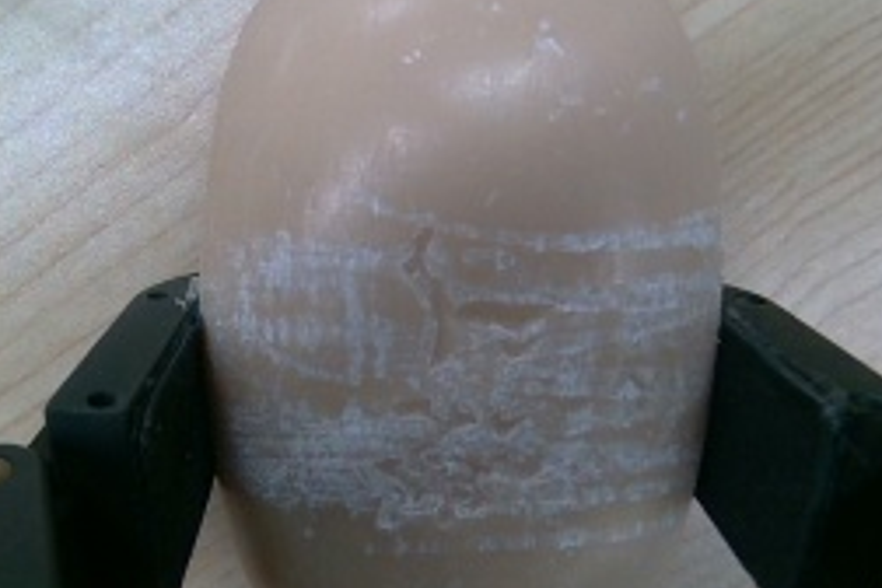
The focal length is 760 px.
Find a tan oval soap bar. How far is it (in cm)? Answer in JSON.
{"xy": [463, 246], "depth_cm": 6.3}
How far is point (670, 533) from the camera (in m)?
0.077
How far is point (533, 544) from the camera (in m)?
0.072
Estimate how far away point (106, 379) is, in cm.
6.7
